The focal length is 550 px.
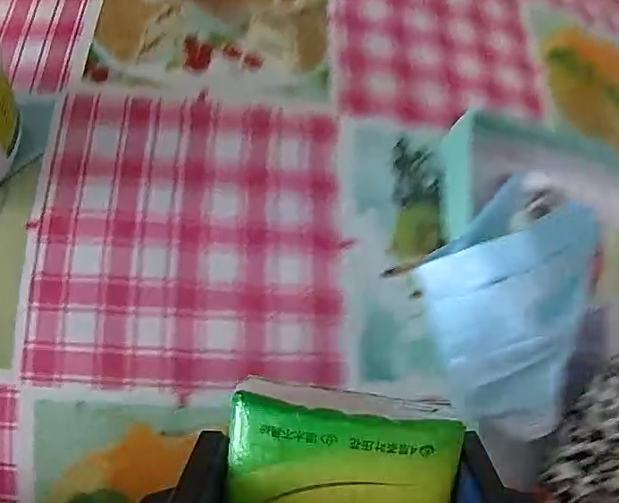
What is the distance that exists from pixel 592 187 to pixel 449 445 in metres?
0.218

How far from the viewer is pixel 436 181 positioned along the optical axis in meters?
0.242

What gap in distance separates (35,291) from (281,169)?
108 mm

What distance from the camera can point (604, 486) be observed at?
0.593ft

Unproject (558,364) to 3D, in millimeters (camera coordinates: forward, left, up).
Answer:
(165, -82, -36)

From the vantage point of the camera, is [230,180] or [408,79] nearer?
[230,180]

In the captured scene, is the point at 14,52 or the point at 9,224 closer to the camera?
the point at 9,224

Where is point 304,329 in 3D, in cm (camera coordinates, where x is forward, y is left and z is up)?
(20.2, 0.2, -2.9)

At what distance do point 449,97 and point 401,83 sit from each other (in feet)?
0.087

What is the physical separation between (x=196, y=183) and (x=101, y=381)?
0.083 metres

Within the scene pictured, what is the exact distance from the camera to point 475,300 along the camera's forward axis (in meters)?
0.148

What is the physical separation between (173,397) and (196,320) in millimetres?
29

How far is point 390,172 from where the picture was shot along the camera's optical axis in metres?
0.237

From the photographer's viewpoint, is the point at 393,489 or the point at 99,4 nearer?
the point at 393,489

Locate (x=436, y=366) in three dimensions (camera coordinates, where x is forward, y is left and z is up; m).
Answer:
(0.211, -0.050, -0.045)

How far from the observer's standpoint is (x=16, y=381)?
167 millimetres

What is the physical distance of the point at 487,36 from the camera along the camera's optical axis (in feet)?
0.947

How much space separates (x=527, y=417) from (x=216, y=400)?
0.107m

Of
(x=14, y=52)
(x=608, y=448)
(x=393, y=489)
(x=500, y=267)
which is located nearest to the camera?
(x=393, y=489)

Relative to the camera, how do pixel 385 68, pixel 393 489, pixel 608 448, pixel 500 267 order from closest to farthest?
pixel 393 489, pixel 500 267, pixel 608 448, pixel 385 68

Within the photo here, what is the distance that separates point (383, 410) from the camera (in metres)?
0.099

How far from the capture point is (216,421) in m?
0.182

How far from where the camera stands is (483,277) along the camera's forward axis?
14.7 cm
